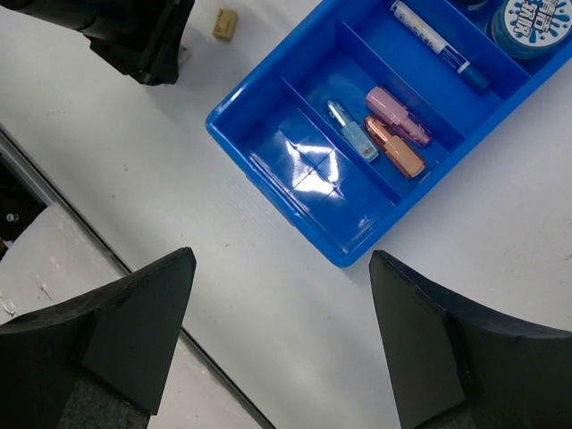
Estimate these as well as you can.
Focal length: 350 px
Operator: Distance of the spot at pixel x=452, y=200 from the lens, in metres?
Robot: about 0.390 m
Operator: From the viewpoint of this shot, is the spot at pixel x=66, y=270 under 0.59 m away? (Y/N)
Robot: Y
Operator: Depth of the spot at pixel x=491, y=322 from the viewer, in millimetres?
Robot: about 73 mm
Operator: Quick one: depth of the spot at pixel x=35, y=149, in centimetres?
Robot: about 45.7 cm
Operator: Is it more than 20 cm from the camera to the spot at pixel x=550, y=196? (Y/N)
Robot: Y
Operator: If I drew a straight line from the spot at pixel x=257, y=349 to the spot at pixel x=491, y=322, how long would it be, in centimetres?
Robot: about 37.5 cm
